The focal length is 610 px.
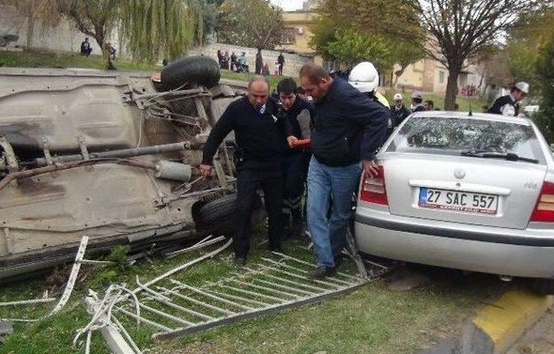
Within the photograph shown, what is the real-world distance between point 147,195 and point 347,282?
1.80 m

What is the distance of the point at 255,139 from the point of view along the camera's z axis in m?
5.06

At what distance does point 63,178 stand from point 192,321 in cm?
172

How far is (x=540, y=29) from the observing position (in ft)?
35.7

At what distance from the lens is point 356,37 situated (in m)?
34.5

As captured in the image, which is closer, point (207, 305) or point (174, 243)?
point (207, 305)

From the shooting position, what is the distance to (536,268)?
13.0ft

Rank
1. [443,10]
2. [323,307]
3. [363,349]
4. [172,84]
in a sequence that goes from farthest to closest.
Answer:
[443,10], [172,84], [323,307], [363,349]

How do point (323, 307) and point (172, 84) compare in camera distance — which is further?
point (172, 84)

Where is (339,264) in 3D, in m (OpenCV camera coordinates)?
(0.52, 0.72, 5.02)

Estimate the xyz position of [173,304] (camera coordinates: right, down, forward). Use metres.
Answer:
(-0.70, 0.86, 4.11)

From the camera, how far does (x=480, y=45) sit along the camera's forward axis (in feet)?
39.7

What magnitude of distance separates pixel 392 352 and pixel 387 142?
6.10 feet

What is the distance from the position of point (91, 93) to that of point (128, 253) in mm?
1522

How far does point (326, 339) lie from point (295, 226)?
2.57 metres

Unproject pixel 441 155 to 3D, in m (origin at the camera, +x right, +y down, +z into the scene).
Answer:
(1.18, -0.15, 4.33)

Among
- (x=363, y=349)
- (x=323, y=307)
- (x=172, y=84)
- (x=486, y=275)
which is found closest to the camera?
(x=363, y=349)

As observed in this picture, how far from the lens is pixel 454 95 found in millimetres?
12955

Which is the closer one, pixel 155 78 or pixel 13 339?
pixel 13 339

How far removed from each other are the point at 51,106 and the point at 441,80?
5817 centimetres

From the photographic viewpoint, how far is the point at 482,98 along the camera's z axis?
160ft

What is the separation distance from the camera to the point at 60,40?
34063mm

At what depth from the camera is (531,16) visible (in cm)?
1079
